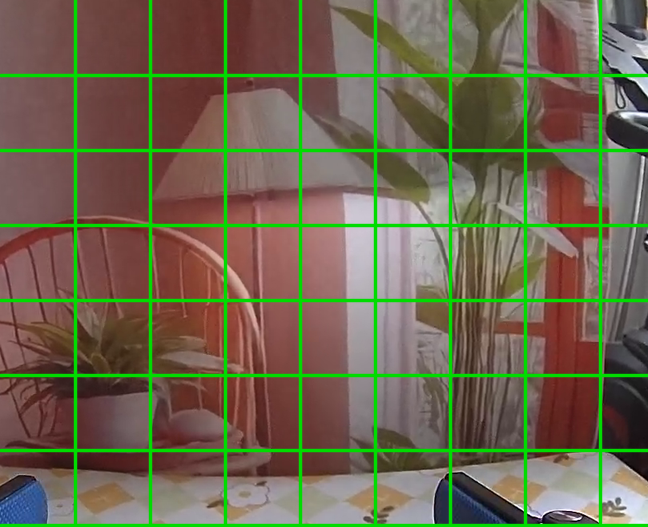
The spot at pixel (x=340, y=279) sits 75.9cm from the camera.
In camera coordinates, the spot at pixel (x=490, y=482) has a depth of 64.9cm.
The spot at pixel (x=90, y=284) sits 69.7cm from the camera.
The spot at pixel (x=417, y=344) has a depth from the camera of 79.7cm.
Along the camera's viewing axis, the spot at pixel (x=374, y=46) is 69.3cm out.
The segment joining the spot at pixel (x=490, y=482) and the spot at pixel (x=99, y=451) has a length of 52.4cm.
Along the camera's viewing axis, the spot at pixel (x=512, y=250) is 78.1cm out.
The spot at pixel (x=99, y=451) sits 76.4cm from the camera.
